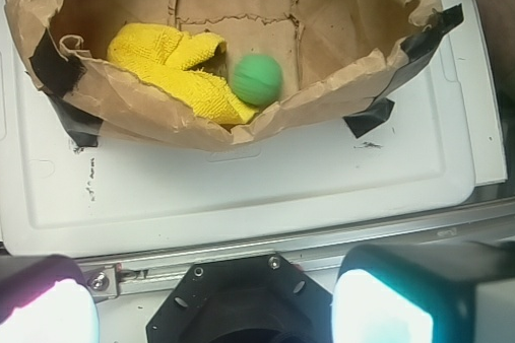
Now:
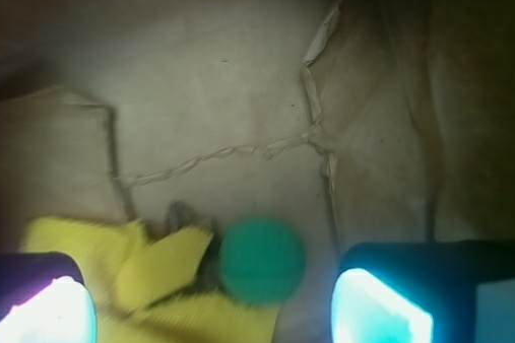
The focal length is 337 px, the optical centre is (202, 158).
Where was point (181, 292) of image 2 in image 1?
[204, 66]
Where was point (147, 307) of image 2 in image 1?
[184, 69]
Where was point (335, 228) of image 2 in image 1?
[298, 71]
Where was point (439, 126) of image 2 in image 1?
[358, 3]
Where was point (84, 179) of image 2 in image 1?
[157, 14]
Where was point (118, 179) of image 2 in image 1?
[176, 18]
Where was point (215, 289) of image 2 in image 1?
[221, 79]
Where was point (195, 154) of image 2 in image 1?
[223, 13]
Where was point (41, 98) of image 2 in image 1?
out of view
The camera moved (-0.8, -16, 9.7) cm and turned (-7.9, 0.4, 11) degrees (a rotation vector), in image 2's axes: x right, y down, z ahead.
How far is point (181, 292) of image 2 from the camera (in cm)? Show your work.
In image 1: (204, 66)
Lens distortion: small
Corrected for the turn = (204, 66) rotated by (7.9, -0.4, -11) degrees = (179, 16)
Disparity in y = 16 − 292 = -276 px
Pixels from centre = 16 − 158 = -142 px
Depth = (focal length × move down − pixels from centre × move ahead) / disparity = (337 × (-16) − (-142) × 9.7) / (-276) = (-5392 − (-1377.4)) / (-276) = -4014.6 / (-276) = 14.5 cm
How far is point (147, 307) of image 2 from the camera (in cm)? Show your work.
In image 1: (184, 69)
Lens distortion: small
Corrected for the turn = (184, 69) rotated by (7.9, -0.4, -11) degrees = (159, 23)
Disparity in y = 23 − 307 = -284 px
Pixels from centre = 23 − 158 = -135 px
Depth = (focal length × move down − pixels from centre × move ahead) / disparity = (337 × (-16) − (-135) × 9.7) / (-284) = (-5392 − (-1309.5)) / (-284) = -4082.5 / (-284) = 14.4 cm
